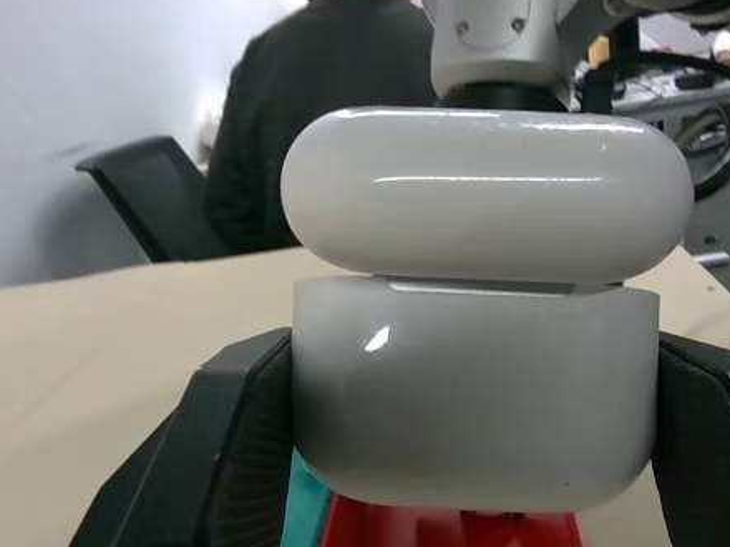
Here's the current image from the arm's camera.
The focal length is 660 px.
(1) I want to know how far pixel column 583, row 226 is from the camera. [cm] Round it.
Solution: 8 cm
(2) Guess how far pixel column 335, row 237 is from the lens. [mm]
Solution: 89 mm
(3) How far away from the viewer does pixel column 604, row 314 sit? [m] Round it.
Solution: 0.08 m
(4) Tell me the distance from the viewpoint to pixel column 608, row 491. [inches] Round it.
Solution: 3 in
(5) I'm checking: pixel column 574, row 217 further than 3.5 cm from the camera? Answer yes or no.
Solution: Yes
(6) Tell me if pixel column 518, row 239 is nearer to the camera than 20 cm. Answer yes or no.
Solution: Yes
